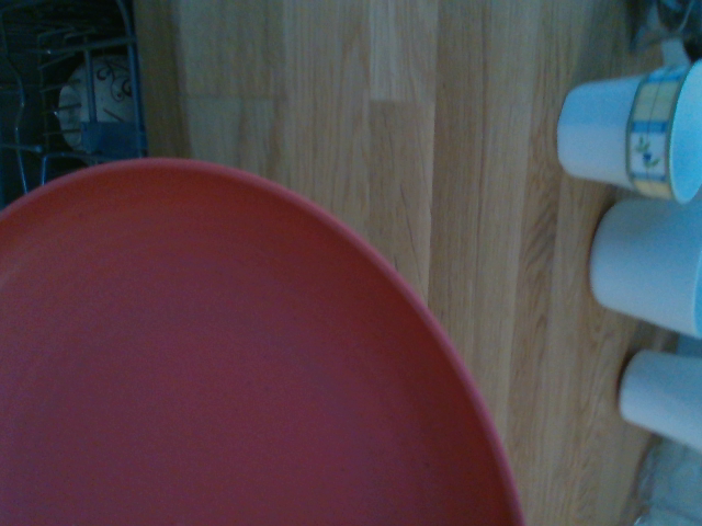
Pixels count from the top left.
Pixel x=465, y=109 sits 36.8 cm from the camera.
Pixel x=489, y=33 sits 36.9 cm from the camera.
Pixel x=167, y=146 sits 24.2 cm from the camera.
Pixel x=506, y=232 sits 42.6 cm from the camera.
